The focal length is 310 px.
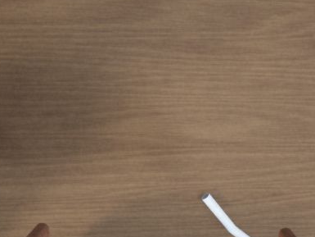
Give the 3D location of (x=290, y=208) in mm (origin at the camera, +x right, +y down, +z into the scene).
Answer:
(99, 66, 220)

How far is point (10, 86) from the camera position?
0.625 ft

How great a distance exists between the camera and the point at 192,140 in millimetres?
204

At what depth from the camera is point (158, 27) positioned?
0.187 metres

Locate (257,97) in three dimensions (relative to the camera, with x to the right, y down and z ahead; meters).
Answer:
(0.066, -0.013, 0.200)

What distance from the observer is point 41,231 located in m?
0.123

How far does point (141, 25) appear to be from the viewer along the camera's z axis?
0.611 ft

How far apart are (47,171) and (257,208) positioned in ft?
0.491

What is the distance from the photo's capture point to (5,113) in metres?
0.194

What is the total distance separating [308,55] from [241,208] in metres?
0.113

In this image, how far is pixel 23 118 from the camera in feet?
0.640

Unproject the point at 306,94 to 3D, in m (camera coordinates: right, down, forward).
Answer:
(0.099, -0.016, 0.201)

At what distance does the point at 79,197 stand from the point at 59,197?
0.041ft

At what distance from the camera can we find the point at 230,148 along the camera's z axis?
207 millimetres

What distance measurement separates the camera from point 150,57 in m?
0.191
